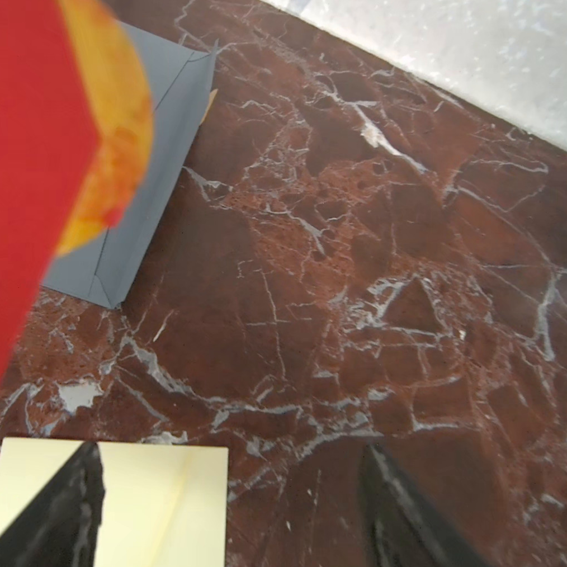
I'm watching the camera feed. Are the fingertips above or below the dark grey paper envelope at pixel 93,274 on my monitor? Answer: The fingertips appear below the dark grey paper envelope at pixel 93,274 in the photo.
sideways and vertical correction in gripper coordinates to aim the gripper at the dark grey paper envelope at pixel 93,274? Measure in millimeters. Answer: In gripper coordinates, pointing the fingers straight at the dark grey paper envelope at pixel 93,274 calls for a shift of 82 millimeters left and 29 millimeters down.
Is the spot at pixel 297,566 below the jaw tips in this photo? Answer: Yes.
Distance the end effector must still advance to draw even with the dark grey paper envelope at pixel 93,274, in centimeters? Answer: Around 13.0 centimeters to go.
